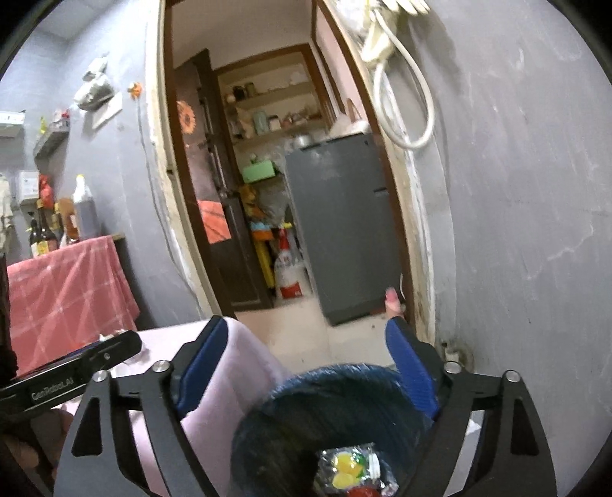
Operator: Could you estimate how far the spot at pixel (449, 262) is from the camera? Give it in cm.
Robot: 65.4cm
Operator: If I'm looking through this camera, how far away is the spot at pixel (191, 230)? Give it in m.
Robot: 0.707m
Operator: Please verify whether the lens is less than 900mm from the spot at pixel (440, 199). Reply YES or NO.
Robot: YES
